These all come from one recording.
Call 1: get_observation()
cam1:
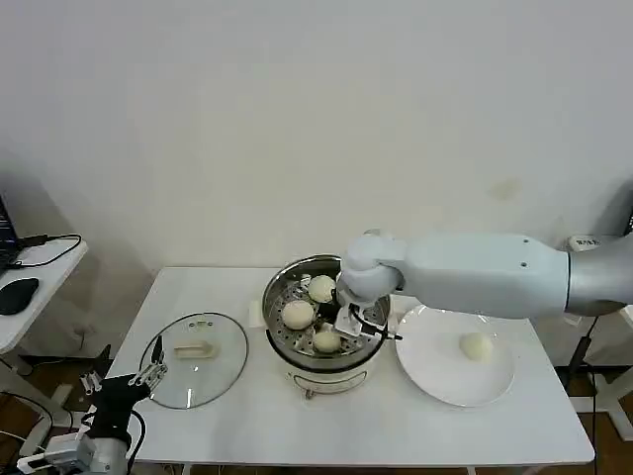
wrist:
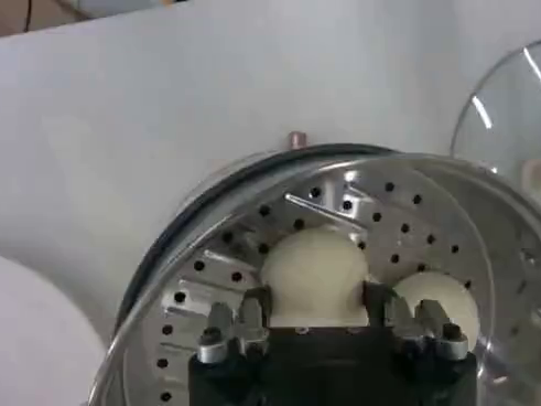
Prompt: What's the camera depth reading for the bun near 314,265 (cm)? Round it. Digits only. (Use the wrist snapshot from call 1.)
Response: 20

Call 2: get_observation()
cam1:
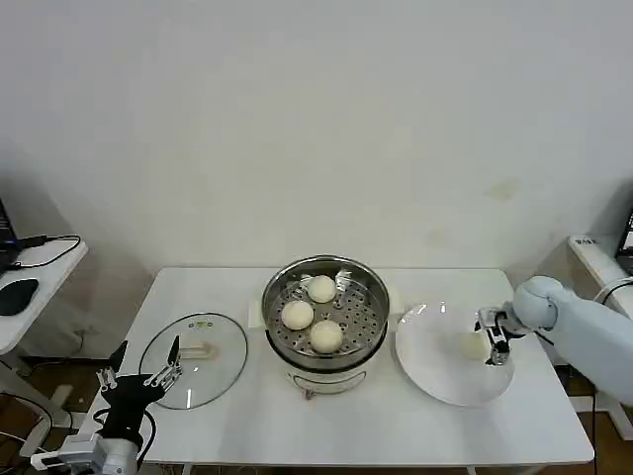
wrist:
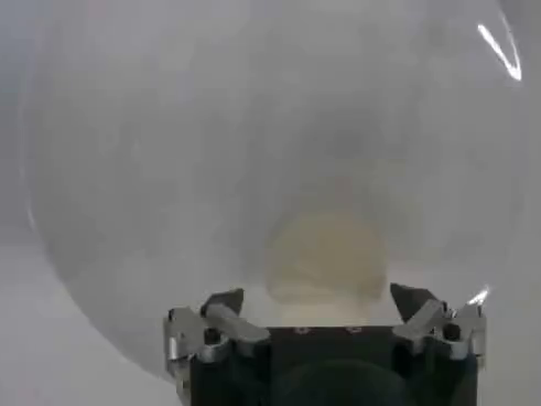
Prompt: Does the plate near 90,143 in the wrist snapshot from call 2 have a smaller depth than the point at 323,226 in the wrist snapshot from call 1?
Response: Yes

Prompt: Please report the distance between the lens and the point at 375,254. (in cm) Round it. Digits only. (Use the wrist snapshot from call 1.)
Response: 25

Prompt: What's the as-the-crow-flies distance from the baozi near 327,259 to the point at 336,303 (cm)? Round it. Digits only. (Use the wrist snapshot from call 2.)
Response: 3

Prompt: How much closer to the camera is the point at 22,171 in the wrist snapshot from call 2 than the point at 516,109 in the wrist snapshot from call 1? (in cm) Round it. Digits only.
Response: 22

